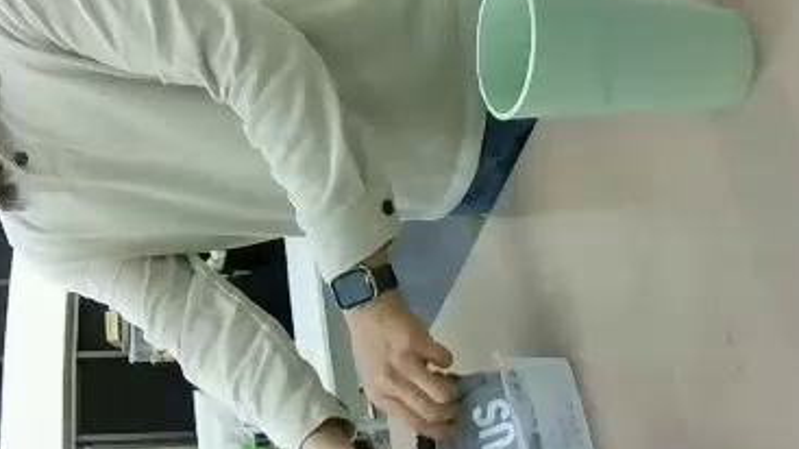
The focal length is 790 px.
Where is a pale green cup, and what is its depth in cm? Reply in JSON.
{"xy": [567, 44], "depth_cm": 40.8}
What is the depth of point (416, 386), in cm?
67.6
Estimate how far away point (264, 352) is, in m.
0.836
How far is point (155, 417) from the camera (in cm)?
589.5
